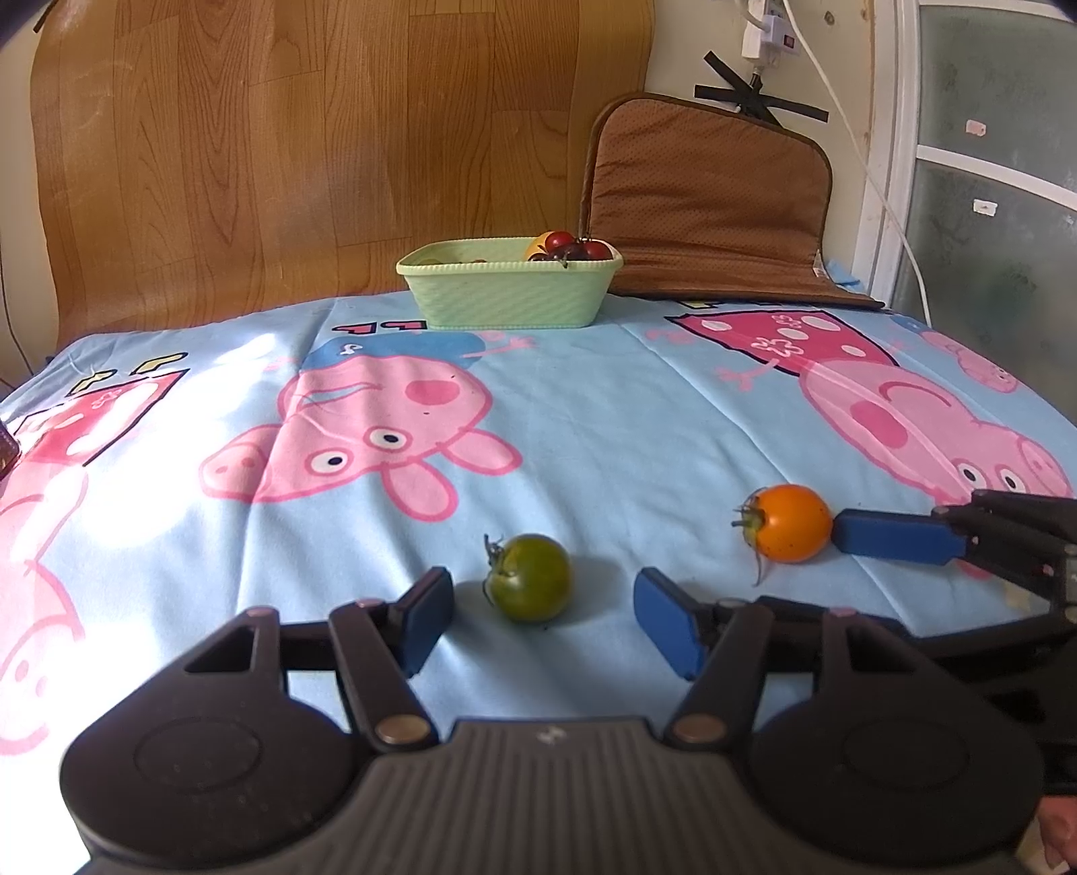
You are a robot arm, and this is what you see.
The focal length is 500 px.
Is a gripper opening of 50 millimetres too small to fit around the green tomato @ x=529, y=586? No.
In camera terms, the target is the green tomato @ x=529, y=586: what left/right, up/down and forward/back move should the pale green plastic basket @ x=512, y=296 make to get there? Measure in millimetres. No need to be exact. Right by 22 millimetres, then down by 157 millimetres, then back by 204 millimetres.
